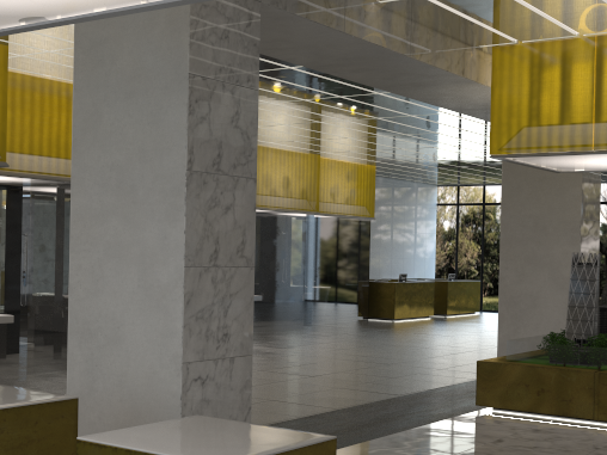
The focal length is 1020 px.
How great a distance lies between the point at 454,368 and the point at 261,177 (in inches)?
420

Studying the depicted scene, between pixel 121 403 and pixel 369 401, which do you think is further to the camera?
pixel 369 401

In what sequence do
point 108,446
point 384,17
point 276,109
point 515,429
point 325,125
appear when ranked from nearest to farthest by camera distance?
1. point 108,446
2. point 384,17
3. point 515,429
4. point 276,109
5. point 325,125

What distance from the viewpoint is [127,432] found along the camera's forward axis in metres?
7.49

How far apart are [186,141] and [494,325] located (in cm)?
3128

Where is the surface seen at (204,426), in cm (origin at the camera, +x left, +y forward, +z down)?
(77, 796, 156)

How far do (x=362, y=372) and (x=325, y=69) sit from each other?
8552mm

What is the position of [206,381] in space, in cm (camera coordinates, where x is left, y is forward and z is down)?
(104, 1090, 165)

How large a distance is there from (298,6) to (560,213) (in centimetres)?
1176

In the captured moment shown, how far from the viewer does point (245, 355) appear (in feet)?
38.0

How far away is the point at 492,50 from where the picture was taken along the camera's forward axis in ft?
57.0

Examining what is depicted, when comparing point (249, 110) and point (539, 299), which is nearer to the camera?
point (249, 110)

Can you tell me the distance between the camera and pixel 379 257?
1812 inches

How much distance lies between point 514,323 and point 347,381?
4357 mm

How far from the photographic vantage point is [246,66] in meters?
11.6

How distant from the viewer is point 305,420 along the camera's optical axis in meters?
15.7

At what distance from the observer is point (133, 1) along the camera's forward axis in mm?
6624

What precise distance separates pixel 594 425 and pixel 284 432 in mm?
10084

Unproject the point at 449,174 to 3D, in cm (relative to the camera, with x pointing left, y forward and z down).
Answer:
(-579, 4435, -213)

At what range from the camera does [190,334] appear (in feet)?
34.9

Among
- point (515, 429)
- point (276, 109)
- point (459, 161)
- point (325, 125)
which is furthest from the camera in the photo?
point (459, 161)

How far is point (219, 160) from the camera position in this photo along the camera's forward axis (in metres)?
11.1

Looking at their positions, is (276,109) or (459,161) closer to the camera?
(276,109)
